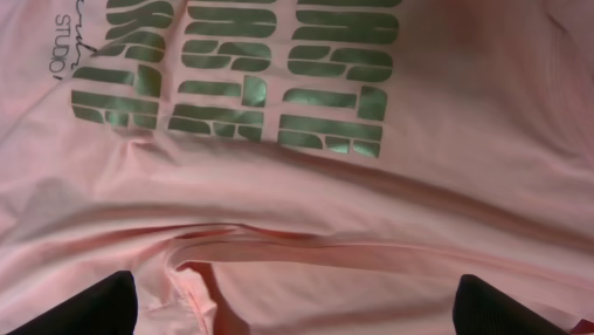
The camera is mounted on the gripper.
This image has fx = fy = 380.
lateral delta fingertips to the pink T-shirt at (327, 137)
No need to be exact. Use a full sentence.
Answer: To line the gripper up with the pink T-shirt at (327, 137), it needs to move 2 cm right.
What's the approach distance from the fingertips to the pink T-shirt at (327, 137)? No need to be exact. Use a full sentence.
Answer: The forward distance from the fingertips along the tool axis to the pink T-shirt at (327, 137) is 15 cm.
